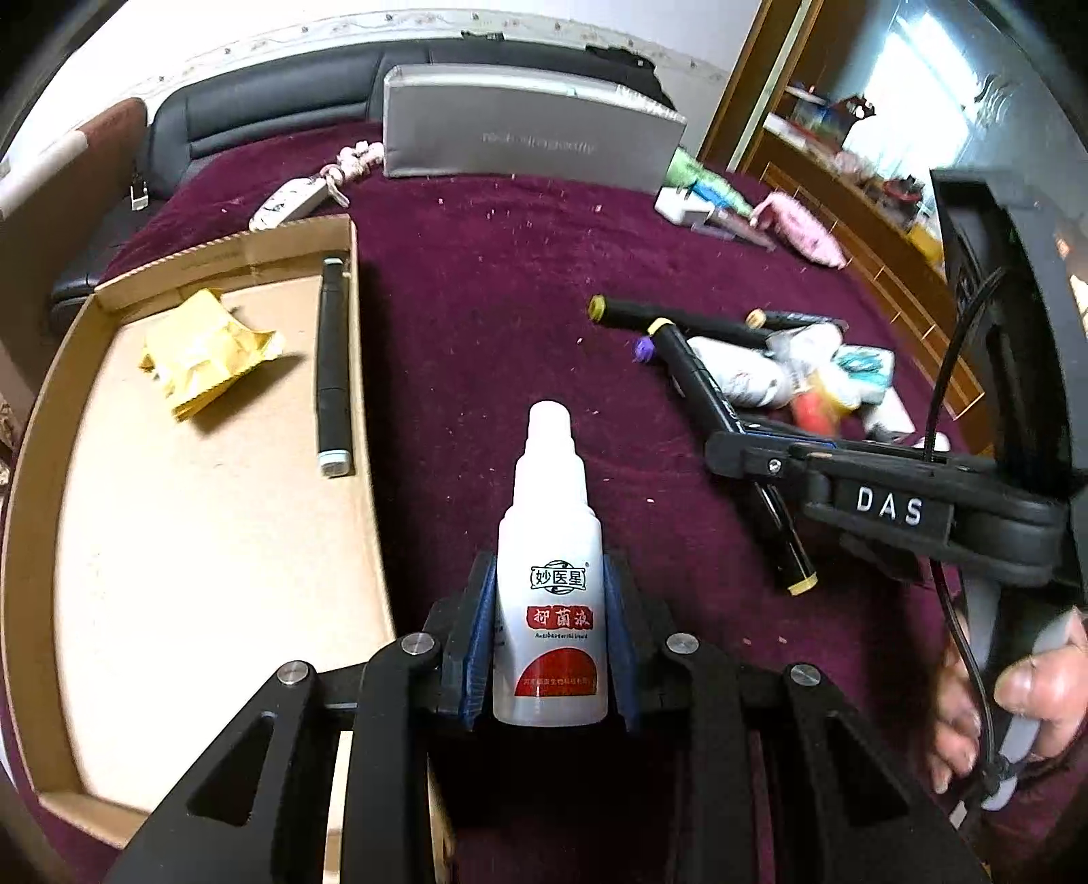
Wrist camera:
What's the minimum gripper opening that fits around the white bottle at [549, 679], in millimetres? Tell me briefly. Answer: I'd put it at 28 millimetres.
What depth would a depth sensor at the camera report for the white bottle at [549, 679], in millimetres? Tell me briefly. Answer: I'd estimate 93 millimetres.
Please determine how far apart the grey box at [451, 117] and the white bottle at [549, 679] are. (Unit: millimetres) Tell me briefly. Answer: Just about 393 millimetres.
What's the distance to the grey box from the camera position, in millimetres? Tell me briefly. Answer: Looks like 259 millimetres.
